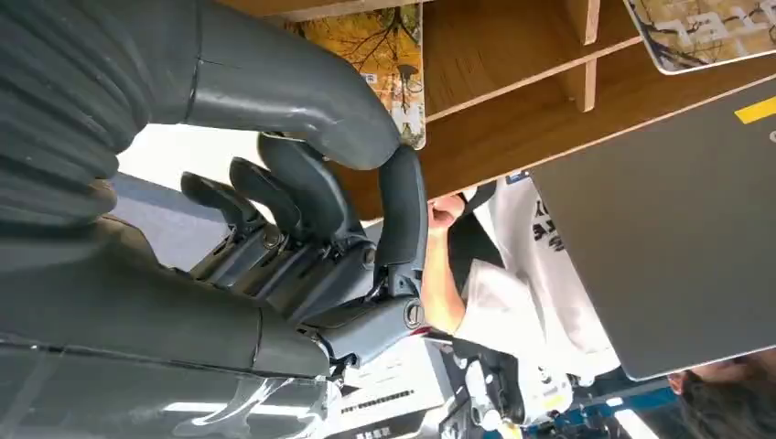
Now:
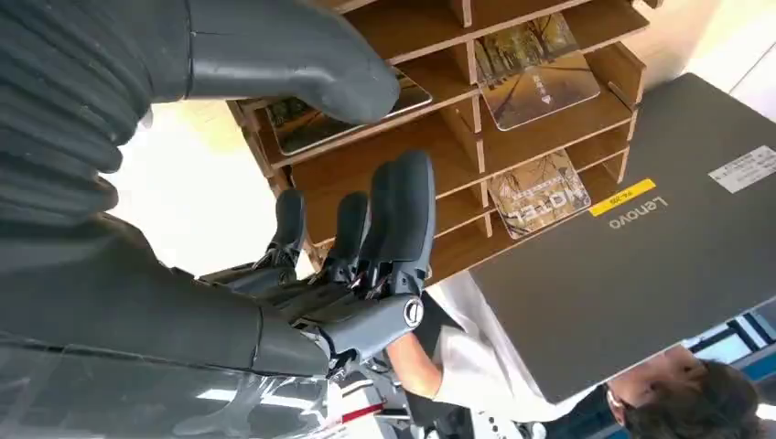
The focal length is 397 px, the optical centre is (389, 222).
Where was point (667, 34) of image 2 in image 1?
out of view
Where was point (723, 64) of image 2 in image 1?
out of view
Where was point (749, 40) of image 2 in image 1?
out of view
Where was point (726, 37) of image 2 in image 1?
out of view
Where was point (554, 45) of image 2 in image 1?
out of view
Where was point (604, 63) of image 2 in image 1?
out of view
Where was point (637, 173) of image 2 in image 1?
out of view
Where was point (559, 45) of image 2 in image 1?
out of view
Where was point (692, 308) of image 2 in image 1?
out of view
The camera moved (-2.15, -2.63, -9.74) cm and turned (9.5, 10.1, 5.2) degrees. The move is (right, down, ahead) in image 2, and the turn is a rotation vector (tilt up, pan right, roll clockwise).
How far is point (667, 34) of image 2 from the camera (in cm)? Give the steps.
In image 1: out of view, so can't triangulate
Estimated depth: about 38.8 cm
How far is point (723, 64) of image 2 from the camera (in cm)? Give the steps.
In image 1: out of view, so can't triangulate
Estimated depth: about 52.3 cm
